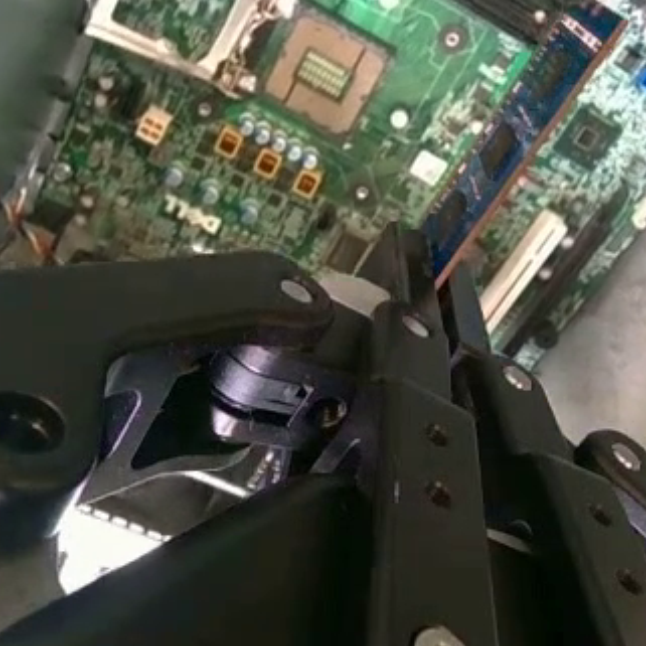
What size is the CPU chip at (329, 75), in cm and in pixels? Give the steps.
Real size ≈ 3.9 cm
Endpoints: (283, 48), (368, 98)
Apparent size = √((368 - 283)² + (98 - 48)²) = 99 px
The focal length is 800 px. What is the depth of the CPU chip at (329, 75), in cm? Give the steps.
Depth = focal length × real size / apparent size = 800 × 3.9 / 99 = 31.5 cm
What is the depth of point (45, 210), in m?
0.352
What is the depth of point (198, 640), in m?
0.063
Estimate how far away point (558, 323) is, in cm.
38.7
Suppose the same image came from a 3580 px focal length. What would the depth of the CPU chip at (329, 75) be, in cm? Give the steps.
Depth = focal length × real size / apparent size = 3580 × 3.9 / 99 = 141.0 cm
